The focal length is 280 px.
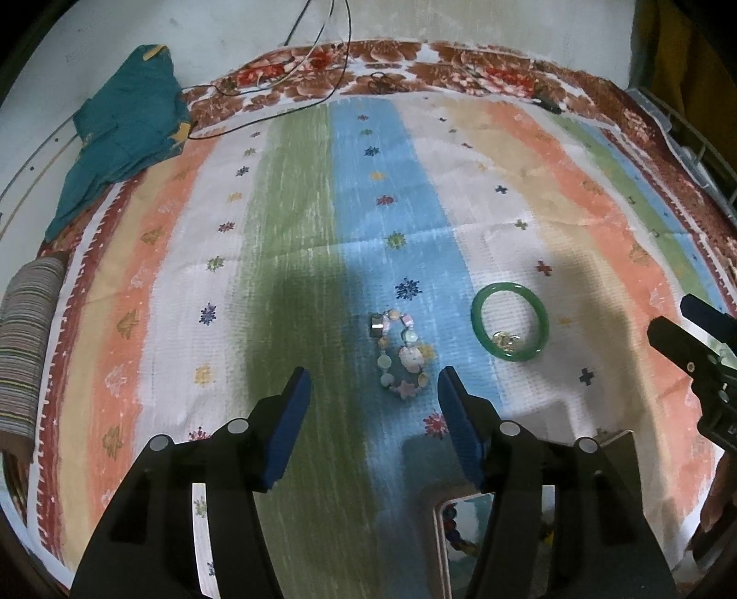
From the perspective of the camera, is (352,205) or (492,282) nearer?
(492,282)

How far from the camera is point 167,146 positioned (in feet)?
1.38

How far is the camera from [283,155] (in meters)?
0.36

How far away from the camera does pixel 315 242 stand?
27.3 cm

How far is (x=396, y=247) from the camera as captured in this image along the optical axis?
26.6cm

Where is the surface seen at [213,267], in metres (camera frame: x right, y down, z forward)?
(-0.166, -0.038, 0.259)

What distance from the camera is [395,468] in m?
0.17

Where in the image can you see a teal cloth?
(127, 134)

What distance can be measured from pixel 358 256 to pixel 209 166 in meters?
0.32

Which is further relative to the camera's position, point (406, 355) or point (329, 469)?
point (406, 355)

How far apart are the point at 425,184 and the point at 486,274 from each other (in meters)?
0.14

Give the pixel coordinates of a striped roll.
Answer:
(28, 350)

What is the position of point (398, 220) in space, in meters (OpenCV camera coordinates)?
(0.026, -0.086, 0.283)

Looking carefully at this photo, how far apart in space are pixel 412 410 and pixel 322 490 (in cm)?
8.6

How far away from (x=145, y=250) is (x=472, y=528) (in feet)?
1.50

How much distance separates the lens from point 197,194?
328mm

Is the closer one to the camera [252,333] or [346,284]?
[252,333]

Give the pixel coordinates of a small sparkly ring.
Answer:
(505, 341)

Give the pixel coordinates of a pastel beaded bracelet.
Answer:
(402, 355)

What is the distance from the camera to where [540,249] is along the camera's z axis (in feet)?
0.84

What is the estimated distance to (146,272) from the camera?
0.26 meters
